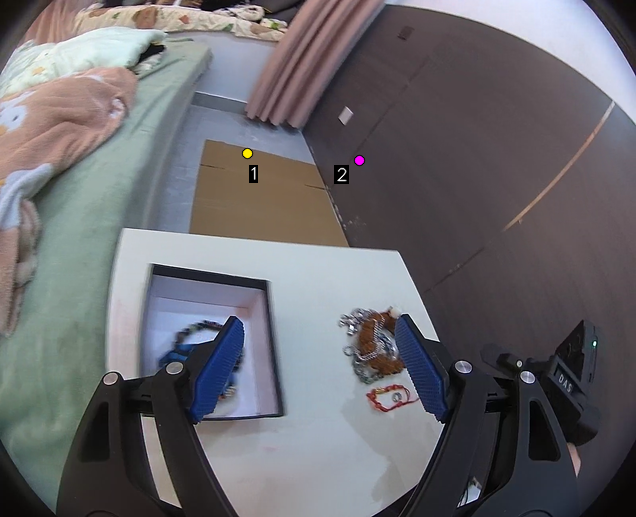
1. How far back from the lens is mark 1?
Approx. 117.1 cm.
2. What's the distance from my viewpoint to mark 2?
Approx. 108.8 cm.
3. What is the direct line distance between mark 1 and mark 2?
Approx. 57.9 cm.
